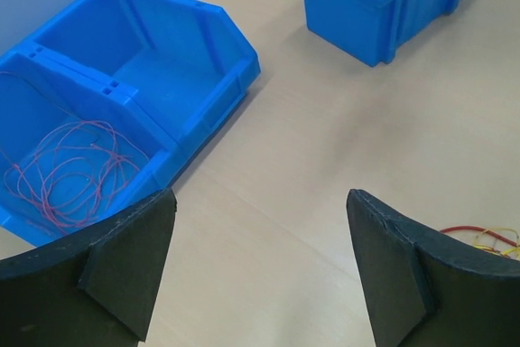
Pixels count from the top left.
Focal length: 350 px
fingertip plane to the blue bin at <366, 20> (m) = 0.306
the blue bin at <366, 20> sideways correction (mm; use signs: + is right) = +116
